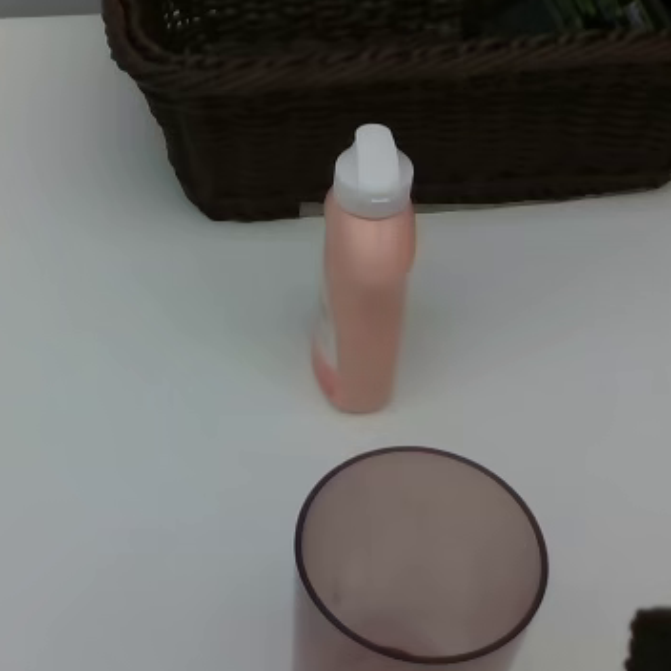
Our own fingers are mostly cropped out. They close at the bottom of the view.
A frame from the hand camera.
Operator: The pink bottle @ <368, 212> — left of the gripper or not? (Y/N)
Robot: N
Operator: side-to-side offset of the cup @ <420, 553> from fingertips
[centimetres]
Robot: right by 5.9
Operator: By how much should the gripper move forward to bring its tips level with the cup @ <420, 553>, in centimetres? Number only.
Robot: 21.4
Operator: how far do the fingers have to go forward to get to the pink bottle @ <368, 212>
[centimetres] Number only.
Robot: 29.4
